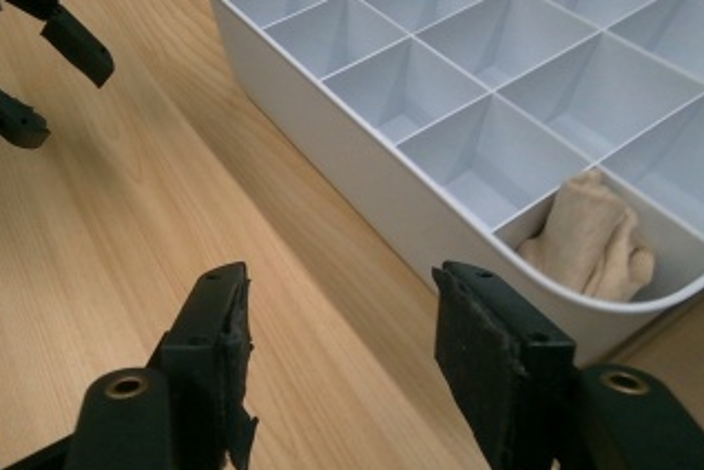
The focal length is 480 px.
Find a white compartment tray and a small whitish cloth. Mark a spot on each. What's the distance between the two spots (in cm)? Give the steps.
White compartment tray: pixel (598, 60), depth ≈ 26.4 cm
Small whitish cloth: pixel (587, 249), depth ≈ 19.6 cm
Offset across the image ≈ 11.6 cm
Depth offset = 26.4 - 19.6 = 6.8 cm
Straight-line distance = √(offset across the image² + depth offset²) = √(11.6² + 6.8²) = 13.4 cm
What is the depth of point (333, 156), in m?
0.26
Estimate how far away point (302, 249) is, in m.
0.27
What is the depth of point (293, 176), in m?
0.30
